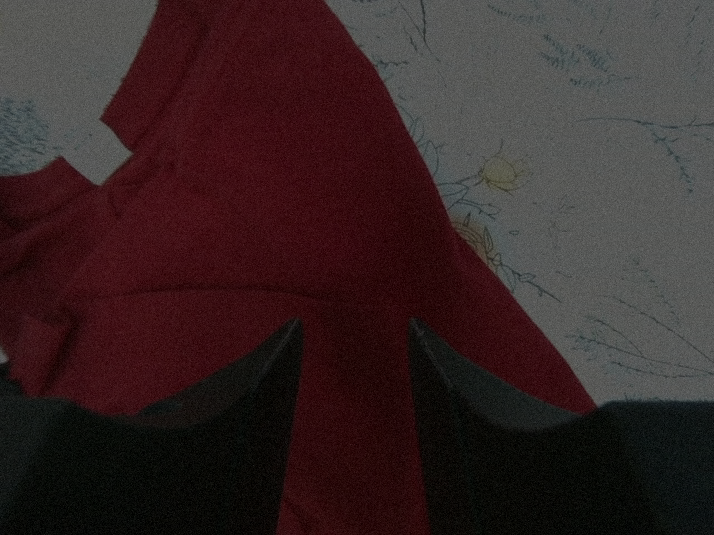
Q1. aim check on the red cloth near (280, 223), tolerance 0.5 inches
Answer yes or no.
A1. No

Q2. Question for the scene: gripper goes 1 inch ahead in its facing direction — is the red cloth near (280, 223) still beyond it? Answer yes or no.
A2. Yes

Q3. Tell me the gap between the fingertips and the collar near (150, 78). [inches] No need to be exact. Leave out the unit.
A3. 6

